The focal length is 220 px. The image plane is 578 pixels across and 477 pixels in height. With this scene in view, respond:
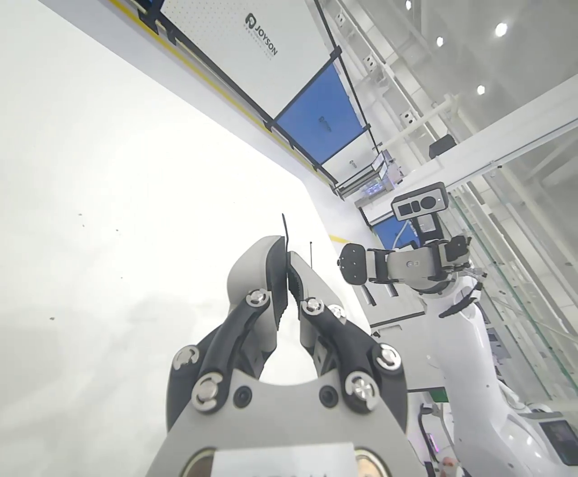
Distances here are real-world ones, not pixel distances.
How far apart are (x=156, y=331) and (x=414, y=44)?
272.66 inches

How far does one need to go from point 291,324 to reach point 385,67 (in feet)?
20.533

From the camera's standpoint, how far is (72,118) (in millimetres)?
211

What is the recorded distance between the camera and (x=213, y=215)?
0.319m

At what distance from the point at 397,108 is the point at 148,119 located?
19.657ft

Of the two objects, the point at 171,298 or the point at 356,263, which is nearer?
the point at 171,298

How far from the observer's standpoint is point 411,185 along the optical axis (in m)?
3.953

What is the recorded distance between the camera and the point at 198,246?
0.270 metres

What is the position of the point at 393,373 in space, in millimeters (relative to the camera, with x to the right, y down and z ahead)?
(36, 40, 67)

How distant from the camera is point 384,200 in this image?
442.0 cm

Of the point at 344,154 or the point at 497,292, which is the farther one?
the point at 497,292

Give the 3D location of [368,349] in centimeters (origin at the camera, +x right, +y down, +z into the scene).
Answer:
(3.0, 3.5, 7.4)

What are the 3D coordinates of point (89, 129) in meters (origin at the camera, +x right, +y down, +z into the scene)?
(-0.218, -0.135, 0.220)

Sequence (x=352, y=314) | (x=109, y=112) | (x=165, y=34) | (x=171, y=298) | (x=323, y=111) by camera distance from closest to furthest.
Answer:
1. (x=171, y=298)
2. (x=109, y=112)
3. (x=352, y=314)
4. (x=165, y=34)
5. (x=323, y=111)

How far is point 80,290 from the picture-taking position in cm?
16.1

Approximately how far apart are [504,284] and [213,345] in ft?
20.490

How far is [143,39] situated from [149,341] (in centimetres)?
219.7

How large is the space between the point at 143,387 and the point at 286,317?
8.48 inches

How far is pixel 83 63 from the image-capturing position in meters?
0.248

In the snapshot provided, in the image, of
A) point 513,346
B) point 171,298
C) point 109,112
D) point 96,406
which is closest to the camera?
point 96,406

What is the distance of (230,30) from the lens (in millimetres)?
1578

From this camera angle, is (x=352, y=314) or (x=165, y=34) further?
(x=165, y=34)

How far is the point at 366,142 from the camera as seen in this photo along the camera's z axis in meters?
3.313
